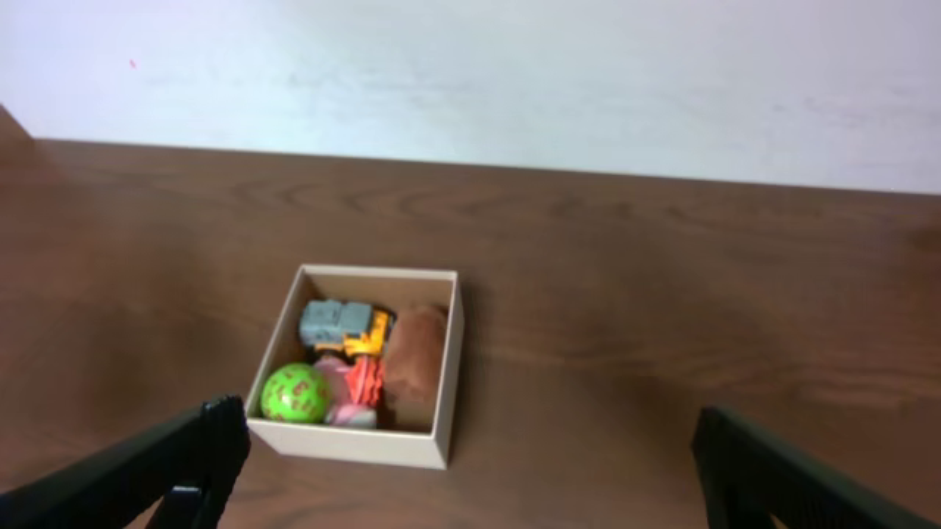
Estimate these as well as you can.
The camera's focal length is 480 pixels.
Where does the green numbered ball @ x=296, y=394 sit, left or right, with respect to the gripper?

left

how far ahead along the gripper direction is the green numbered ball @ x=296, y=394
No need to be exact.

289 mm

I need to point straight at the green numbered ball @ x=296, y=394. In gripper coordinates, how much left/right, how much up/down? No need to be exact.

165 mm left; 233 mm down

